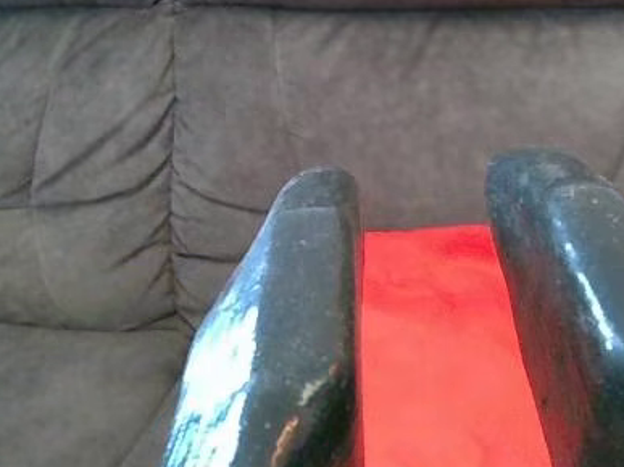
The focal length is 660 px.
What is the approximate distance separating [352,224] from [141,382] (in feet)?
1.943

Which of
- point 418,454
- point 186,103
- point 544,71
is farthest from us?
point 186,103

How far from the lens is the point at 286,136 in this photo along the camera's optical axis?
56.8 cm

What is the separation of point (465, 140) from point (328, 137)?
0.378 ft

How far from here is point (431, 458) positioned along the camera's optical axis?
14.69 inches

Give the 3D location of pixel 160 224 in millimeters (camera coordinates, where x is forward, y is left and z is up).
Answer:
(652, 147, 10)

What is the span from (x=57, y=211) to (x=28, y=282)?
0.263 feet

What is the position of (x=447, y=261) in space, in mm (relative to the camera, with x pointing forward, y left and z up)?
(500, -104, -21)

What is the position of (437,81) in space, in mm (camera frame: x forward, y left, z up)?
(516, -101, 122)

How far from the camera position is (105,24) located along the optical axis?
615 millimetres

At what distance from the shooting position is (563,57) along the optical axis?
0.487m

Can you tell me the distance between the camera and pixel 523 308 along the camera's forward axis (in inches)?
3.19

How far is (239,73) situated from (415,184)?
18.3cm

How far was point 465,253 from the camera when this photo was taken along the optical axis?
50.3 centimetres

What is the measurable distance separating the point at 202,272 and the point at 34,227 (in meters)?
0.175

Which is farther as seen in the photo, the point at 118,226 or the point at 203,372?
the point at 118,226

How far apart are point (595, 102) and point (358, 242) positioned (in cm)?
47.1

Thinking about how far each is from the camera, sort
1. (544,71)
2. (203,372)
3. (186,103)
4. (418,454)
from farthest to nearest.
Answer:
1. (186,103)
2. (544,71)
3. (418,454)
4. (203,372)

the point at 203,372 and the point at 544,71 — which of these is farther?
the point at 544,71

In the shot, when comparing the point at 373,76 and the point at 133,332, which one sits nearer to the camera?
the point at 373,76

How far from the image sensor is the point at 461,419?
0.391 meters

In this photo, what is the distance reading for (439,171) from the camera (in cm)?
52.7

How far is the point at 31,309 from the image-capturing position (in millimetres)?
686
